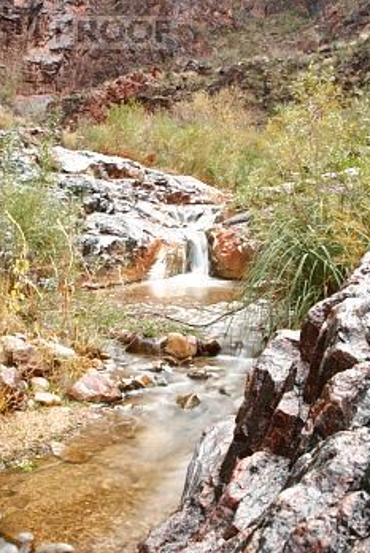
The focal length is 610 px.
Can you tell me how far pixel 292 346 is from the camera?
1.86 m

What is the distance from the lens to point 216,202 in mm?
11750

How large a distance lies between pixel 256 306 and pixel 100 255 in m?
3.42

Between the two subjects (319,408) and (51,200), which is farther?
(51,200)

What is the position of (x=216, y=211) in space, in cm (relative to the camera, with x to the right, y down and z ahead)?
(53, -113, 1081)

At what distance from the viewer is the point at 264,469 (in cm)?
134

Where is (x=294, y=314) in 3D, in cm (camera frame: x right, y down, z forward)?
(71, 26, 412)

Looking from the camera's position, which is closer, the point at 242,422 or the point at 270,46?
the point at 242,422

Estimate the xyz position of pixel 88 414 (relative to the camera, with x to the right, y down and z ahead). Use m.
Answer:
(-0.58, 0.83, 3.56)

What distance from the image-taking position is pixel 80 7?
26.2 meters

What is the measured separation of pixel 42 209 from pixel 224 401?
2.71m

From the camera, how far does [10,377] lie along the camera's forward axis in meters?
3.53

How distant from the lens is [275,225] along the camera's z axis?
4.49 m

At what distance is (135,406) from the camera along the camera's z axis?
3.75 meters

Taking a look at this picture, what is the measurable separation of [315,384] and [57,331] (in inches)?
131

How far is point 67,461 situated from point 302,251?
2156 millimetres

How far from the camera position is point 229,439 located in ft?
6.43

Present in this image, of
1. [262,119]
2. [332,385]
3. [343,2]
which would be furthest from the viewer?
[343,2]

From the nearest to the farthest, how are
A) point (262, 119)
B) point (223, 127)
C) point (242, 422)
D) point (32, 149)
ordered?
point (242, 422) < point (32, 149) < point (223, 127) < point (262, 119)

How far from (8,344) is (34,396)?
51 centimetres

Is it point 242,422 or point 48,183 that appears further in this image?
point 48,183

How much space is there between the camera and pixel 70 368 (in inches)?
157

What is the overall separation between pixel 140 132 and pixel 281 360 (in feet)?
46.3
